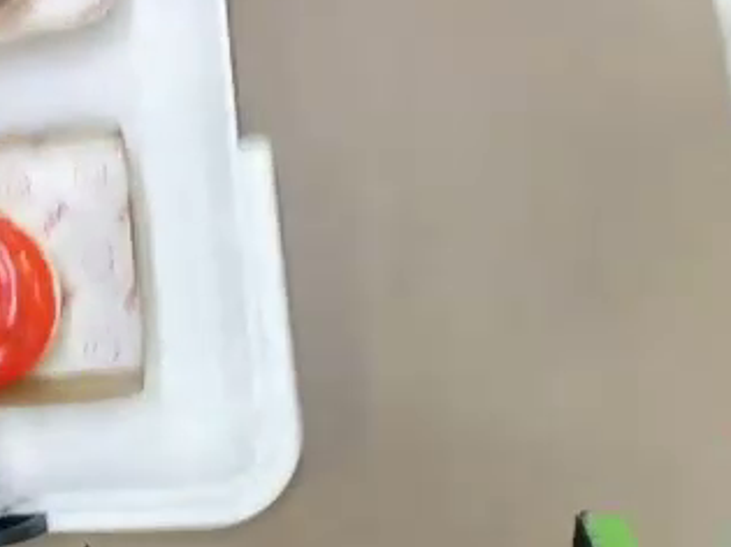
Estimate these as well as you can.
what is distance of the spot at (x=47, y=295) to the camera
38.2cm
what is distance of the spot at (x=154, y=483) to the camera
39.0cm
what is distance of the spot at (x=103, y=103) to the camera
40.5cm
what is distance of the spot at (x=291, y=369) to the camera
38.5cm
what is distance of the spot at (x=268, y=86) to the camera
41.4cm
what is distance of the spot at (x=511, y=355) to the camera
41.0cm
